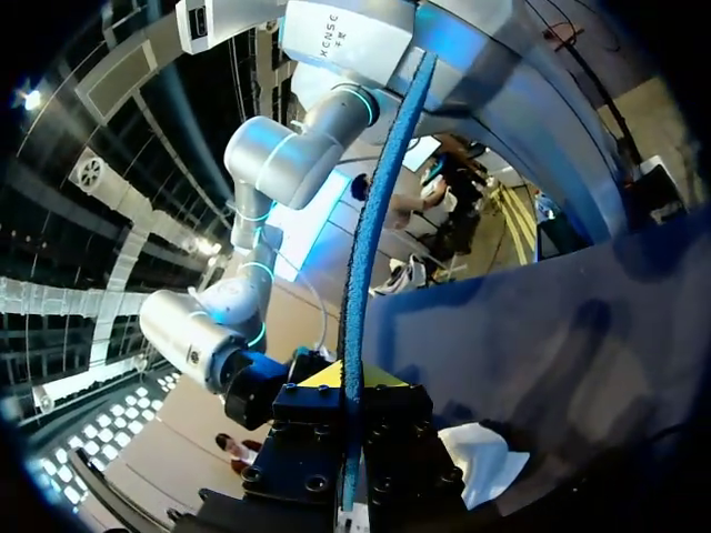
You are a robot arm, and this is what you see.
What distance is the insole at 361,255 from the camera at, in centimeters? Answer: 8 cm
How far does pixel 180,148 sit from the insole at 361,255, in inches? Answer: 214 in
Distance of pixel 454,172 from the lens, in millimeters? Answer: 2050 mm
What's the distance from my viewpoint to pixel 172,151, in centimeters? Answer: 317 cm
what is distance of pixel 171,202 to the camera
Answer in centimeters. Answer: 396 cm
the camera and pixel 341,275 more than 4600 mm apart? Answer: No
